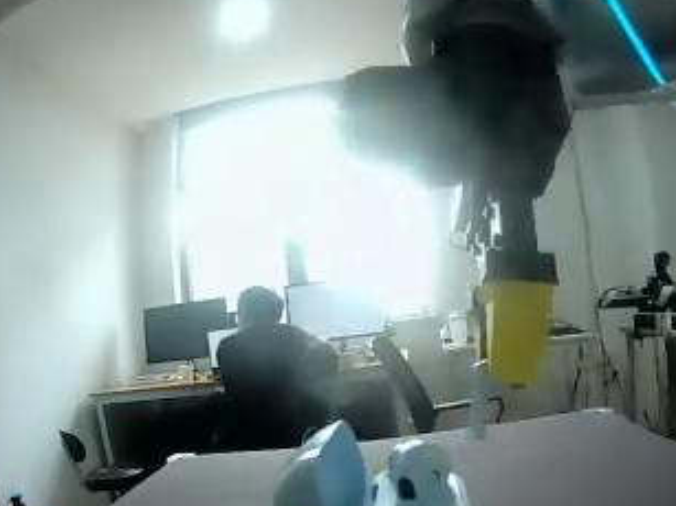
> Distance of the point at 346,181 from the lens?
approximately 281.4 centimetres
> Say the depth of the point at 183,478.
approximately 54.4 centimetres
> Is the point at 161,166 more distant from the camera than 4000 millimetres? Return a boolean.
false
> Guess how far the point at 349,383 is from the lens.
approximately 208.8 centimetres
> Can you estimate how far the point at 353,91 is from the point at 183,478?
approximately 54.1 centimetres
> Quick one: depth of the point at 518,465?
approximately 43.1 centimetres
